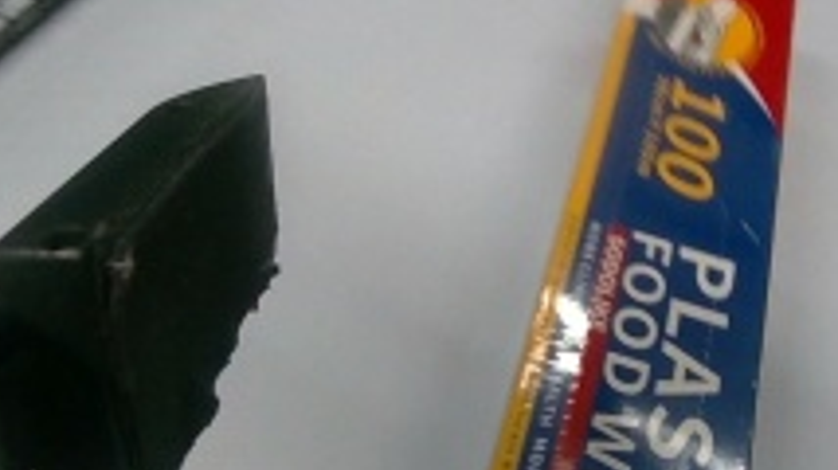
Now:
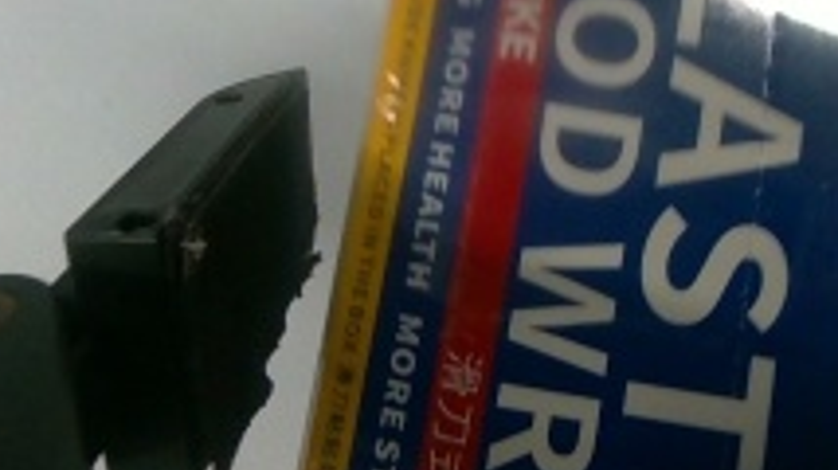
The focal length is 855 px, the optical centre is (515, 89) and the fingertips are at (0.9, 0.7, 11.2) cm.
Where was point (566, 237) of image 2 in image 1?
[614, 410]
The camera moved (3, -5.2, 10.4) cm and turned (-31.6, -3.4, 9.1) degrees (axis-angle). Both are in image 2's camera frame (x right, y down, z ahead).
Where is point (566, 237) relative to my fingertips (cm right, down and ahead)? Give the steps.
Same point in image 1: (614, 410)
Lens distortion: small
With the camera's turn undone = (614, 410) rotated by (31.6, 3.4, -9.1) degrees = (672, -98)
Disparity in y = -98 − 237 = -335 px
Pixels from centre = -98 − 89 = -187 px
Depth = (focal length × move down − pixels from centre × move ahead) ÷ disparity = (855 × (-5.2) − (-187) × 10.4) ÷ (-335) = (-4446 − (-1944.8)) ÷ (-335) = -2501.2 ÷ (-335) = 7.5 cm
Right of the camera = (x − centre x) × depth ÷ focal length = (566 − 515) × 7.5 ÷ 855 = 0.4 cm
Down from the camera = (y − centre y) × depth ÷ focal length = (237 − 89) × 7.5 ÷ 855 = 1.3 cm
Offset = (right, down, depth) − fingertips = (0.4, 1.3, 7.5) − (0.9, 0.7, 11.2) = (-0.5, 0.6, -3.7) cm
Would the fingertips close on that exact spot? maybe
